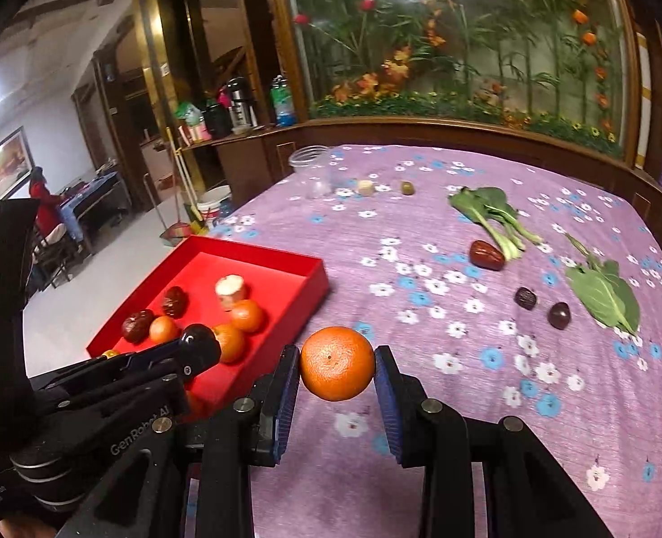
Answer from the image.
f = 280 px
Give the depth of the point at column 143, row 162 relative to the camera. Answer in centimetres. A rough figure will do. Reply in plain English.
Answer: It's roughly 290 centimetres from the lens.
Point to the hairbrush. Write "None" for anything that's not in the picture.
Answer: None
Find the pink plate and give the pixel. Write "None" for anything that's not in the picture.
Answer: None
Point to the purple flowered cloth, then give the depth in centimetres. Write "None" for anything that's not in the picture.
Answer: column 428, row 239, 35 centimetres
